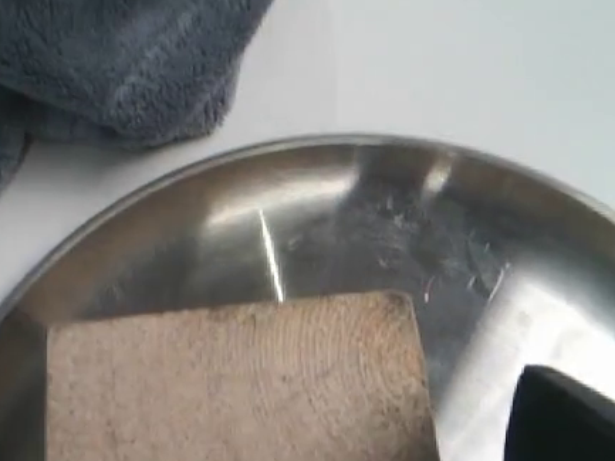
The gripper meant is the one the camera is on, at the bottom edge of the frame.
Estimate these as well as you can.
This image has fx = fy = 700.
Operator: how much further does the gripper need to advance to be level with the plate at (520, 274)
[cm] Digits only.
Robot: 11.1
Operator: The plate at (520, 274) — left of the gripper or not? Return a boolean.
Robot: false
